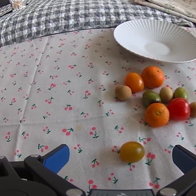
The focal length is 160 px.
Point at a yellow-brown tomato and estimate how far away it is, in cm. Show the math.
Position in the image: (132, 151)
Endpoints: (119, 152), (145, 152)
Size in the image = 145 − 119 = 26 px
Actual size ≈ 3.4 cm
Depth = focal length × actual size ÷ size in the image = 160 × 3.4 ÷ 26 = 20.9 cm
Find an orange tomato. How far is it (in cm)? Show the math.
Position in the image: (134, 81)
Endpoints: (127, 74), (142, 90)
Size in the image = √((142 − 127)² + (90 − 74)²) = 22 px
Actual size ≈ 3.9 cm
Depth = focal length × actual size ÷ size in the image = 160 × 3.9 ÷ 22 = 28.4 cm
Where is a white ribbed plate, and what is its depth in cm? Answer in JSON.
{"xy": [140, 28], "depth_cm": 39.7}
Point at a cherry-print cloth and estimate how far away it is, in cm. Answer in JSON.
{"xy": [37, 92], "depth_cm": 28.2}
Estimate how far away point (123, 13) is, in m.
0.435
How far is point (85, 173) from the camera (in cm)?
19.9
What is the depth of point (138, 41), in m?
0.378
